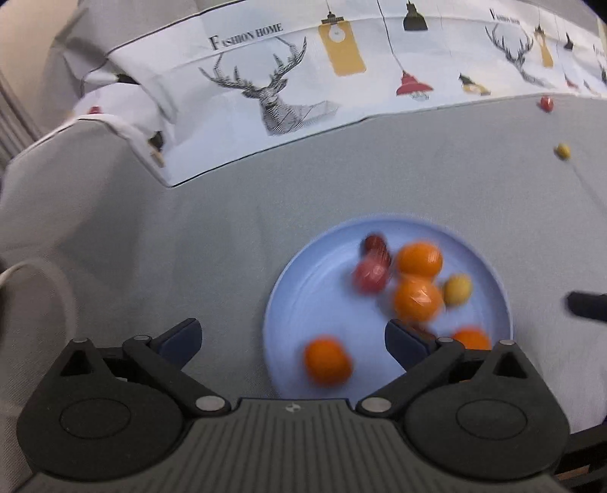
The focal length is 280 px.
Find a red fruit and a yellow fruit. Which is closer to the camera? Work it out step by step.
Red fruit: pixel (370, 276), depth ~ 22.2 cm
Yellow fruit: pixel (458, 286), depth ~ 19.8 cm
Compare the depths: 19.8 < 22.2
Closer to the camera: yellow fruit
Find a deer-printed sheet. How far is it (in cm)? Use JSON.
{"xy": [235, 81], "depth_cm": 40.2}
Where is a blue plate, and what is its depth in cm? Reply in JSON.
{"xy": [315, 300], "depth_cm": 23.2}
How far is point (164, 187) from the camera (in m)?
0.370
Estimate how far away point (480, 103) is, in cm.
36.4
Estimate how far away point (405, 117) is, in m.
0.368
